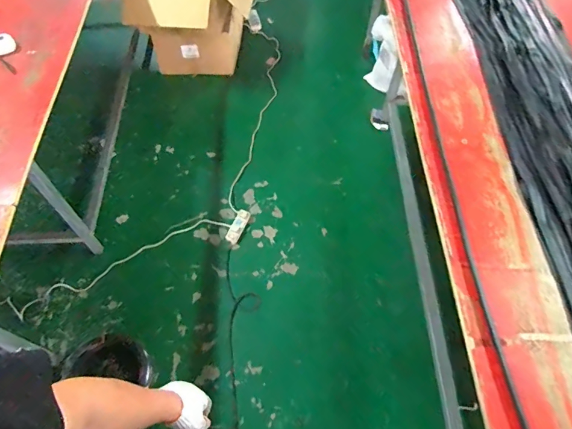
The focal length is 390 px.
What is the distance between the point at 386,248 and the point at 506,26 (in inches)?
35.40

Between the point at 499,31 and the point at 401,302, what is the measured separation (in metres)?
1.017

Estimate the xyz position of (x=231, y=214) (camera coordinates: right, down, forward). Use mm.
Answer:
(-255, -1, 1801)

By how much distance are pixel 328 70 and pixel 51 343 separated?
223.8cm

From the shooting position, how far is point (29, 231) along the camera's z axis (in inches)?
61.61

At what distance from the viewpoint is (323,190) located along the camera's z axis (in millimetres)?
2040

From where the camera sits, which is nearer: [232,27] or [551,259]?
[551,259]

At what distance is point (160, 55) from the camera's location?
2.223 meters

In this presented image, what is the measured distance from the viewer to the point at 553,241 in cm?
99.3

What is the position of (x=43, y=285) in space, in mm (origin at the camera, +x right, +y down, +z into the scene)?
(-1026, 300, 1555)

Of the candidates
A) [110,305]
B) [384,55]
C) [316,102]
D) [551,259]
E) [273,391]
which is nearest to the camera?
[551,259]

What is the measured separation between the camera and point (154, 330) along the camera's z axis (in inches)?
59.98

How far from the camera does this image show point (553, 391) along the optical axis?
0.808 metres

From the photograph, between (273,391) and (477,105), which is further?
(273,391)

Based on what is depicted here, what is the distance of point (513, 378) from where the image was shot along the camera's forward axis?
83.0 centimetres

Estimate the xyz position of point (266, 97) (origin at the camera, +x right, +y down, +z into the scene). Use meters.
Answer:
(-0.127, -0.748, 2.488)

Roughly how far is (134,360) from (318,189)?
1.183 metres

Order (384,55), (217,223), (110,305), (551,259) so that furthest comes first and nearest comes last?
(384,55), (217,223), (110,305), (551,259)

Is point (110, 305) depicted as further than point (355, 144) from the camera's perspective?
No

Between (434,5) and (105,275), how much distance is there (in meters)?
1.653

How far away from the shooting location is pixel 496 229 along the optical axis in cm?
100.6

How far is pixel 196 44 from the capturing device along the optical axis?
84.22 inches

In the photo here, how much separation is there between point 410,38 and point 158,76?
1.477 metres
